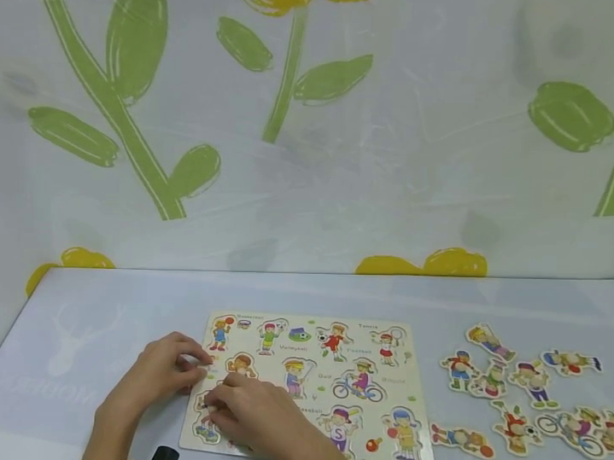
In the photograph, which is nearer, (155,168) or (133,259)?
(155,168)

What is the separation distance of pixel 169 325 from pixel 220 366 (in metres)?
0.112

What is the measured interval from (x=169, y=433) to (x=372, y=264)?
414 mm

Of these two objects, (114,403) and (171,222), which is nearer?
(114,403)

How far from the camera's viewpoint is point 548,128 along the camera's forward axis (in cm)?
55.1

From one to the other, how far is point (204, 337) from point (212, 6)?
1.526 ft

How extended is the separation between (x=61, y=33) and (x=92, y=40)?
0.036 metres

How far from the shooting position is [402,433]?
1.622ft

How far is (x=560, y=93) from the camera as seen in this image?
1.726 ft

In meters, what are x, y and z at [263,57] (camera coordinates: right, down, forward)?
(-0.051, -0.216, 0.464)

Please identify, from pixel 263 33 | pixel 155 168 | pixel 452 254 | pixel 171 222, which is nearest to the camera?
pixel 263 33

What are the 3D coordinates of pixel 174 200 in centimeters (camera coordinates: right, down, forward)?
(-19.7, -5.1, 58.0)

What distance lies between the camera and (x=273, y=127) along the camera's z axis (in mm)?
520

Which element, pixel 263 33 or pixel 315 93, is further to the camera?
pixel 315 93

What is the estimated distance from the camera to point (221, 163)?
0.551 metres

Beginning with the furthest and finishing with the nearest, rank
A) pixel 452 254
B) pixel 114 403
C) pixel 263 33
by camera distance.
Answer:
pixel 452 254 > pixel 263 33 > pixel 114 403

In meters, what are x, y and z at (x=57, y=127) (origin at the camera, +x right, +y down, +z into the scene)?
(-0.328, -0.154, 0.492)

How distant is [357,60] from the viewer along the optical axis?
1.545 ft

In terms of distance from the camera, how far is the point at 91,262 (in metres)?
0.656

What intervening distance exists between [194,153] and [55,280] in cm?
37.5

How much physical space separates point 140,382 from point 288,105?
0.405 meters

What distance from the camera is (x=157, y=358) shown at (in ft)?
1.481

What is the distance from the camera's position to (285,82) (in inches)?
19.13
